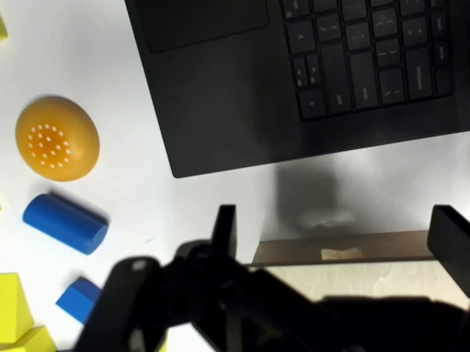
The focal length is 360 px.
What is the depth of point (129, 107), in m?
0.28
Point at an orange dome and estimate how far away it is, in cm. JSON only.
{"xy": [58, 142], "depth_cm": 28.2}
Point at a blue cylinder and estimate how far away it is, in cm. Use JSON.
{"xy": [58, 218], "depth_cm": 29.6}
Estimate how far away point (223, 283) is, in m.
0.10
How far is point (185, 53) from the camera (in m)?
0.26
